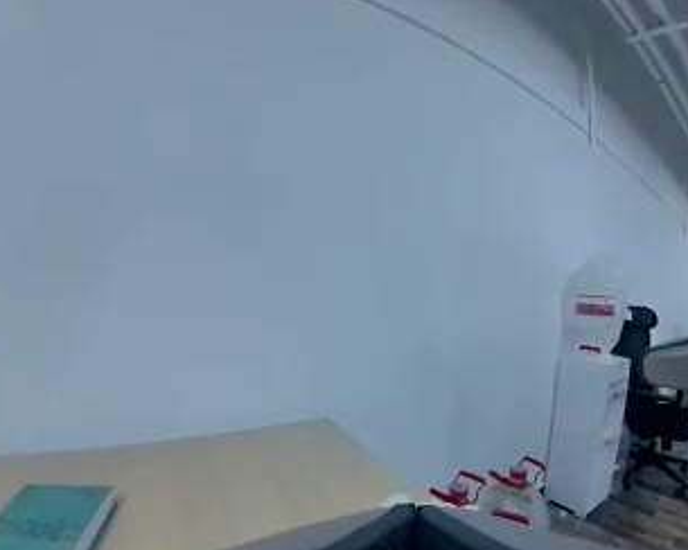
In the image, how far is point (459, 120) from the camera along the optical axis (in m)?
1.218

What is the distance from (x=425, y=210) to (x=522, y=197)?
558 millimetres

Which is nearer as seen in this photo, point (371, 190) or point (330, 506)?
point (330, 506)

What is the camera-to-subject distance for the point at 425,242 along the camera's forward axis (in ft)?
3.645

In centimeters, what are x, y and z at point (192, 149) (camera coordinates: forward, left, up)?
(83.5, 37.4, 31.4)

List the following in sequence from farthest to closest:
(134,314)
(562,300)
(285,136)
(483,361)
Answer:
(562,300) → (483,361) → (285,136) → (134,314)

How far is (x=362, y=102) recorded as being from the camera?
1.048m

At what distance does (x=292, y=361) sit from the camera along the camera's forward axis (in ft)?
2.945

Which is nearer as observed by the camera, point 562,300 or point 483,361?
point 483,361

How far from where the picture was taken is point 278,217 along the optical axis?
0.917m

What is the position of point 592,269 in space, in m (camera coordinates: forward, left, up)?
(1.426, -1.214, 0.077)

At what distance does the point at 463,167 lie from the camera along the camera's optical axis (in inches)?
47.70

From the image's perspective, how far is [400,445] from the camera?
1.019 metres

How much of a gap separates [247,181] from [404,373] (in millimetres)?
726

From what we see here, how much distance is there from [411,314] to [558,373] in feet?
3.187

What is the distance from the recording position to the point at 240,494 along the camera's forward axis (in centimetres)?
49.0

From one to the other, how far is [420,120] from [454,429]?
3.679ft

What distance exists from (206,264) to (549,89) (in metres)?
1.817

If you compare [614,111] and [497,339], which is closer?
[497,339]

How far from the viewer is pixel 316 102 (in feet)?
3.225

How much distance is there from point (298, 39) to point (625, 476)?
104.59 inches

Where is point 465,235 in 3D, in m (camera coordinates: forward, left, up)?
(1.196, -0.436, 0.155)

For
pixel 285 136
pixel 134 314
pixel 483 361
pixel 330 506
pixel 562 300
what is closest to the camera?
pixel 330 506
